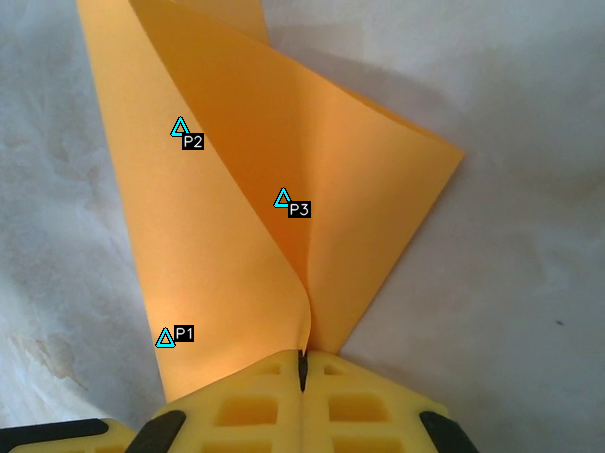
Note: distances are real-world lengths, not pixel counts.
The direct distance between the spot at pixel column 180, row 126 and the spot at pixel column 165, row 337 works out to three inches.
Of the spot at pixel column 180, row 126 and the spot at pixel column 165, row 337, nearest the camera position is the spot at pixel column 180, row 126.
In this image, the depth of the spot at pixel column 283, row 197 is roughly three inches.
